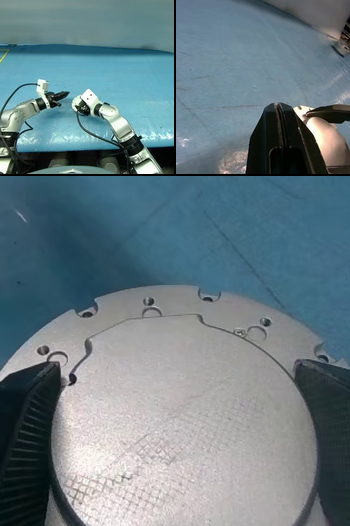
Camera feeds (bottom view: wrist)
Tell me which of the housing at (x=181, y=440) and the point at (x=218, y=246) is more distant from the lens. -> point at (x=218, y=246)
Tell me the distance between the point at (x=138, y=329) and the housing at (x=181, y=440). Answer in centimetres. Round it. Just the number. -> 3
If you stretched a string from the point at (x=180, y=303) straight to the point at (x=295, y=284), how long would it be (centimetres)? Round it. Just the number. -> 9
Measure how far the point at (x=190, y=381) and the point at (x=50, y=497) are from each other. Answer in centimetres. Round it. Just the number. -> 4
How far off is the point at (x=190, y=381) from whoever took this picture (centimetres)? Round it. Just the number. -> 10
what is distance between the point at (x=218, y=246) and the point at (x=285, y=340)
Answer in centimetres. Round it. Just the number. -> 9
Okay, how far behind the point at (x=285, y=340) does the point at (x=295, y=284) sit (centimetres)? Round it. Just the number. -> 8
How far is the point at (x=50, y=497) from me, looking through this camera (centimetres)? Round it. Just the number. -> 9
